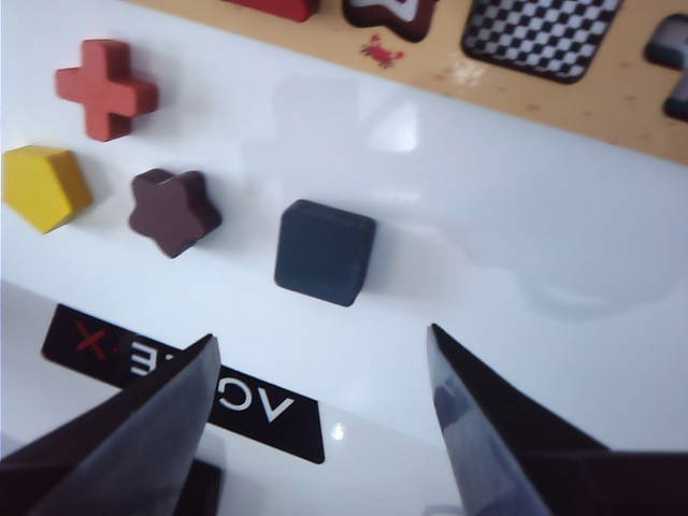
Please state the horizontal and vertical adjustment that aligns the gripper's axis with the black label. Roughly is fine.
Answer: 3 centimetres to the left / 13 centimetres down
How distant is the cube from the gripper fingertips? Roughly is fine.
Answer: approximately 4 centimetres
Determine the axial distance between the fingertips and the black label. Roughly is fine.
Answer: approximately 11 centimetres
